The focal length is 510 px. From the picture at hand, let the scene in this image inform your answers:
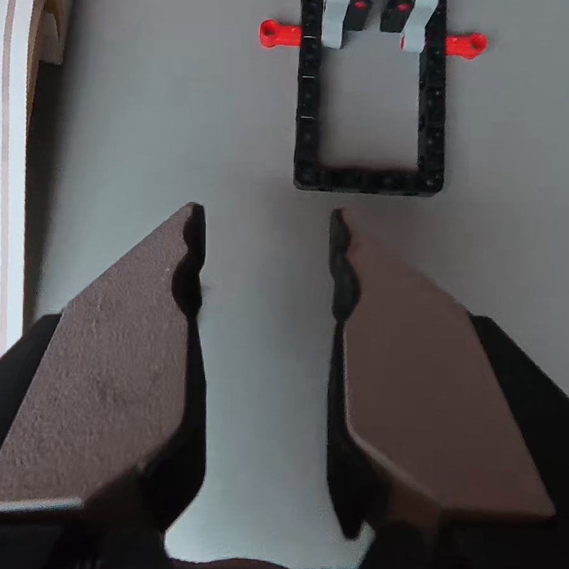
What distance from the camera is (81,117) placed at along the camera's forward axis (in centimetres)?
19.1

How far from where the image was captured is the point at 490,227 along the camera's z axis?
0.20 m

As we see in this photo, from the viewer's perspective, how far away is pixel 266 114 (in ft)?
0.64

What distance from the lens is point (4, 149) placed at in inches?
6.46

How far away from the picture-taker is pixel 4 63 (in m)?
0.16

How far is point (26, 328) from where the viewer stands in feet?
0.61

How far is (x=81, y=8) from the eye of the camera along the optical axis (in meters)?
0.19

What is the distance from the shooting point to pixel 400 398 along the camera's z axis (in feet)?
0.26

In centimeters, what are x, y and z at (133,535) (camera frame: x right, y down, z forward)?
(-1.8, 2.9, 6.0)

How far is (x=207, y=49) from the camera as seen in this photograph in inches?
7.68
